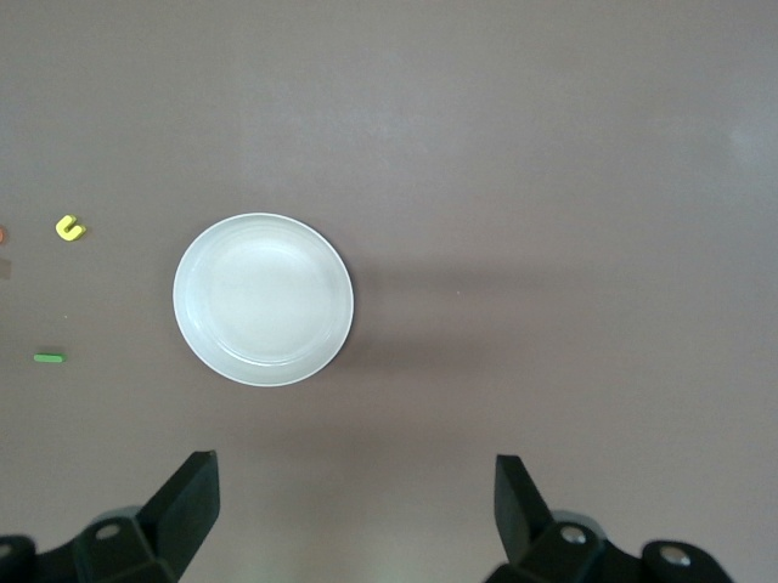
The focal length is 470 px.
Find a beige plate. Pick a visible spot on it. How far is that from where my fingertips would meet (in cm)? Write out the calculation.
Where the fingertips would meet: pixel (361, 464), depth ≈ 16.4 cm
Beige plate: pixel (263, 298), depth ≈ 54.1 cm
Forward = object depth - fingertip depth = 54.1 - 16.4 = 37.7 cm
Right of the fingertips ≈ -13.7 cm
Down from the fingertips ≈ -5.4 cm
Straight-line distance = √(forward² + right² + down²) = √(37.7² + (-13.7)² + (-5.4)²) = 40.5 cm
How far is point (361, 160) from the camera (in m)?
0.517
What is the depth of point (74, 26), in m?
0.483
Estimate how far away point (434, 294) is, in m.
0.548
